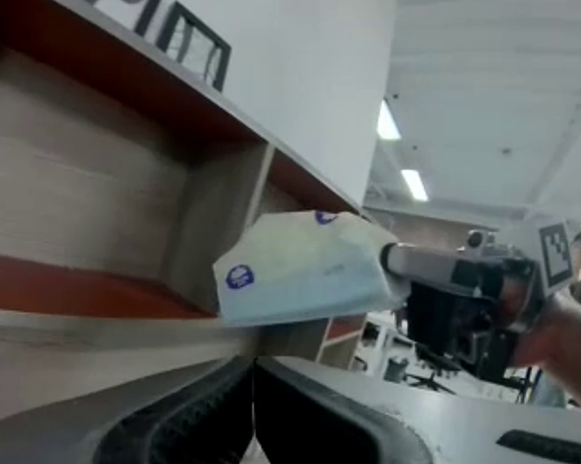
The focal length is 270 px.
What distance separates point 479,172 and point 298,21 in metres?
3.908

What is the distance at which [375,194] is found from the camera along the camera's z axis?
4.664 meters

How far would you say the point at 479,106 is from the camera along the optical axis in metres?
2.281

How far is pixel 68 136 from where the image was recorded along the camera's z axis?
225mm

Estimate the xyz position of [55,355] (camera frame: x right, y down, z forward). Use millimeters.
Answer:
(-276, 154, 246)

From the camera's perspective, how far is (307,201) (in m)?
0.587

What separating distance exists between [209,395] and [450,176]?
14.928 ft

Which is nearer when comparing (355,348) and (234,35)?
(234,35)

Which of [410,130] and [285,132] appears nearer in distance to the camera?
[285,132]

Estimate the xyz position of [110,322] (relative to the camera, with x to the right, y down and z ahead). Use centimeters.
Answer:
(-13.8, 7.3, 18.3)

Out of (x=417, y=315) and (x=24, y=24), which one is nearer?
(x=24, y=24)

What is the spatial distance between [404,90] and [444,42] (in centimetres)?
72.4

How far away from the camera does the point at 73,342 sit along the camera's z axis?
0.264 meters

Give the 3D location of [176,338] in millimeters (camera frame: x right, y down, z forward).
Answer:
(-177, 172, 399)

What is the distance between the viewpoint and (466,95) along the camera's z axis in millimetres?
2213

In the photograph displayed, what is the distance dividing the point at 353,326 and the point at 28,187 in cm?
76.4

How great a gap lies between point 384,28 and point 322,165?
2.278ft

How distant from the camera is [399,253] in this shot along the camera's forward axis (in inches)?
8.52

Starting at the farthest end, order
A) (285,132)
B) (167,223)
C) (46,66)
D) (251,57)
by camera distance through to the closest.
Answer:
1. (285,132)
2. (251,57)
3. (167,223)
4. (46,66)

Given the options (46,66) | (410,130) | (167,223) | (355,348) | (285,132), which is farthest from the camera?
(410,130)

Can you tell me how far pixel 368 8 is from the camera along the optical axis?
0.747 metres

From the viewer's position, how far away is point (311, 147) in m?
0.599

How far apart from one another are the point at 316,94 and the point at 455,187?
4.332 meters
